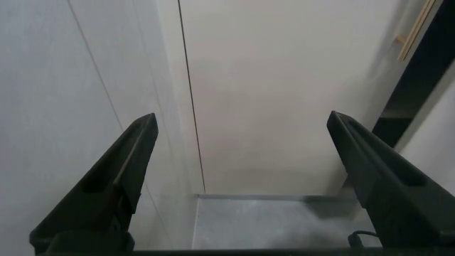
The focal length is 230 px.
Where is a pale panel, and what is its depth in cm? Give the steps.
Location: (284, 92)
Endpoints: (193, 97), (389, 97)
Size in pixels = 389 - 193 = 196 px
Real size ~ 39.0 cm
Distance from the camera = focal length * real size / size in pixels = 230 * 39.0 / 196 = 45.8 cm
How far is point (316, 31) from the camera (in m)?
0.365
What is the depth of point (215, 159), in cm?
58.9
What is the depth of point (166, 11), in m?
0.342
